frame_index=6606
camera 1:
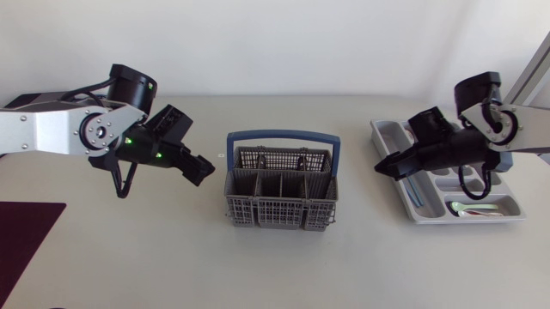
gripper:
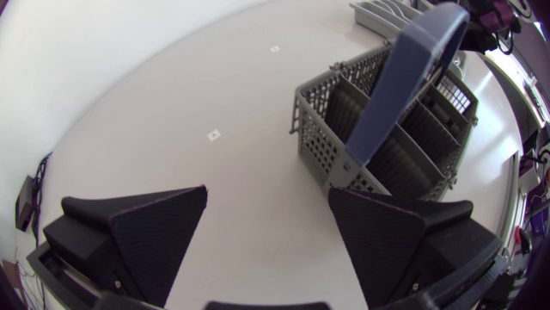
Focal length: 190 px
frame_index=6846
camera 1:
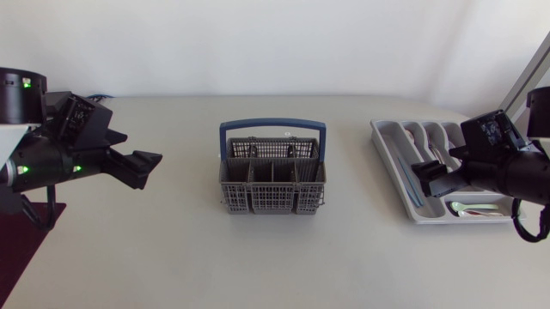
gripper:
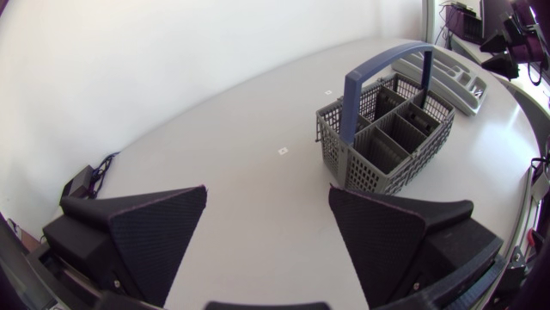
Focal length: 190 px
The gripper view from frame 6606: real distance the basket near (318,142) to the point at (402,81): 11.3 centimeters
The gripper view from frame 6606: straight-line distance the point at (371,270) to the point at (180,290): 23.8 centimeters
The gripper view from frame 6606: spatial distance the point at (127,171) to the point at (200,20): 47.0 centimeters
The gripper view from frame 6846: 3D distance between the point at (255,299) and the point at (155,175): 40.6 centimeters
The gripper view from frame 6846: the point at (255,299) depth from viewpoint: 21.9 centimeters
